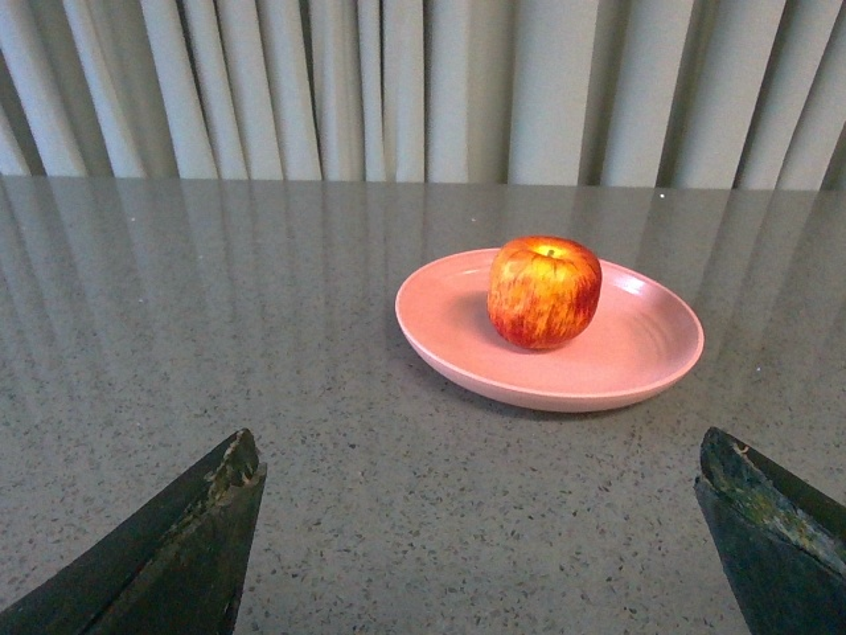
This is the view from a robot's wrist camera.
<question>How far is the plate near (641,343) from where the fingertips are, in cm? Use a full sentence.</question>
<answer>The Euclidean distance from the gripper fingertips to the plate near (641,343) is 28.2 centimeters.</answer>
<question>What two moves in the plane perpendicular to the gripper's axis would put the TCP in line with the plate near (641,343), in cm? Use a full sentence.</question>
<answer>Aligning the claw with the plate near (641,343) in the end effector's frame takes 13.7 centimeters to the right and 11.6 centimeters down.</answer>
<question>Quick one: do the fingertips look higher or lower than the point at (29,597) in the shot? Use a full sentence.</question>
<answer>In the shot, the fingertips appear higher than the point at (29,597).</answer>
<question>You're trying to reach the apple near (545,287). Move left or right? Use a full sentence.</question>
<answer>With respect to the fingers, the apple near (545,287) is located on the right.</answer>
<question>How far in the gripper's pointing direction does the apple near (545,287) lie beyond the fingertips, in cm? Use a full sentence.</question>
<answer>Along where the gripper points, the separation between its tips and the apple near (545,287) is 19.6 centimeters.</answer>
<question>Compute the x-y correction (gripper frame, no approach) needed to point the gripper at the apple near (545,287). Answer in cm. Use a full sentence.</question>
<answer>To center the apple near (545,287) on the tool axis, the gripper moves 6.2 centimeters to the right and 6.4 centimeters down.</answer>
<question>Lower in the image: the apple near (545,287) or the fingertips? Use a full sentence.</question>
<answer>The fingertips are lower in the image.</answer>
